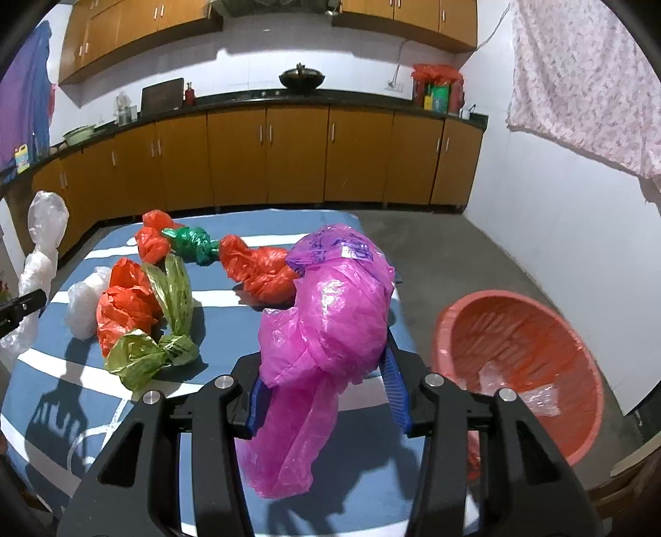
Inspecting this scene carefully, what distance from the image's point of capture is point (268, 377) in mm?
80

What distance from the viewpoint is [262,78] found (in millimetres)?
1527

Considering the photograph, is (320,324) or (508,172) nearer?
(320,324)

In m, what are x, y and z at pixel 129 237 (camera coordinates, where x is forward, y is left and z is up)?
(0.394, 0.405, 0.064)

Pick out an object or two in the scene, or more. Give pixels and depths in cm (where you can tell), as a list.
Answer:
- dark green bag (191, 244): 32.1 cm
- pink plastic bag (330, 313): 8.3 cm
- black wok (301, 78): 129.8 cm
- red basin (516, 355): 33.3 cm
- patterned cloth (586, 83)

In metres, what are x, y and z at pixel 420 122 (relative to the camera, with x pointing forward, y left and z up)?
(1.405, -0.594, 0.971)

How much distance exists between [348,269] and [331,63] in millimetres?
2167

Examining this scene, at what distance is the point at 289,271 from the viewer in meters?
0.26

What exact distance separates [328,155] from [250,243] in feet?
4.27

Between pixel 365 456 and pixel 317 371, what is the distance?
0.13 meters

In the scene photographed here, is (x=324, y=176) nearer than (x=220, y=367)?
No

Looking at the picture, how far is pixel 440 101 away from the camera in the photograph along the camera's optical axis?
1503mm

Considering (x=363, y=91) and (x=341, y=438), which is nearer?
(x=341, y=438)

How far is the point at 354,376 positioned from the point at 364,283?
0.04m

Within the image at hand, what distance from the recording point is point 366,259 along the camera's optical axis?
0.10 meters

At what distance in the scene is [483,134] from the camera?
1.46 meters

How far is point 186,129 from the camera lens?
123.1 cm

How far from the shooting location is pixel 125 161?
48.25 inches
